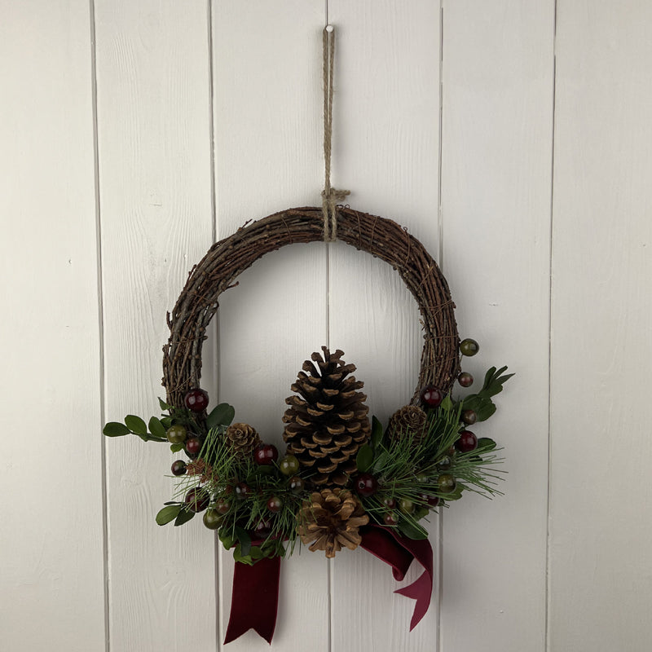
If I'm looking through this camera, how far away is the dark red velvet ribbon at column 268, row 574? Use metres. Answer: 0.903 m
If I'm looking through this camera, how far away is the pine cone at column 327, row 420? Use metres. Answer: 0.857 m
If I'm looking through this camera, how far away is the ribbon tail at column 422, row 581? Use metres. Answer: 0.891 m
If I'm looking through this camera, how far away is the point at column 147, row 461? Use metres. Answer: 0.927 m
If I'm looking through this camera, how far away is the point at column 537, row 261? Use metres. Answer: 0.936 m
